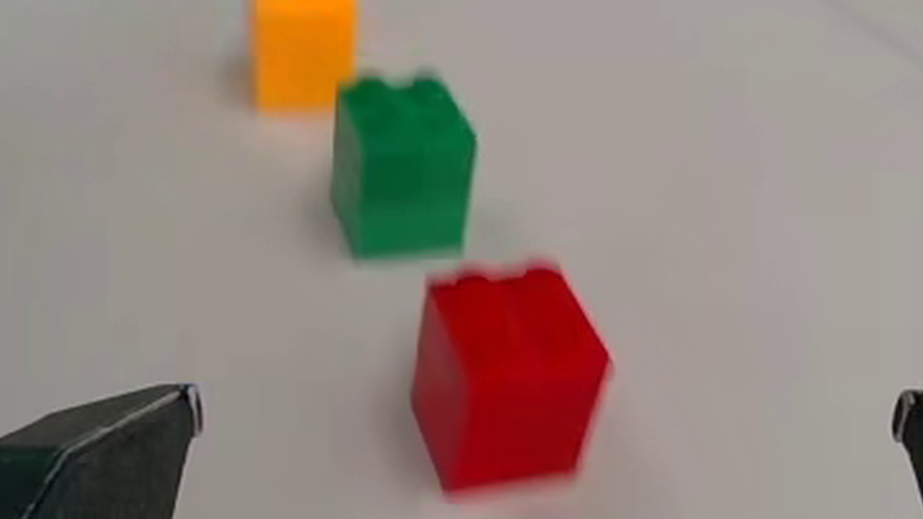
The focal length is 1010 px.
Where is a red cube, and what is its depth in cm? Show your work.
Location: (509, 352)
Edges: (494, 276), (526, 477)
Size in the image = sqrt((526 - 494)^2 + (477 - 276)^2) = 204 px
Real size: about 4.3 cm
Distance = focal length * real size / size in the image = 1010 * 4.3 / 204 = 21.3 cm
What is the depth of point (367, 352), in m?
0.241
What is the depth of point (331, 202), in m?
0.284
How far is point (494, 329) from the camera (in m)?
0.202
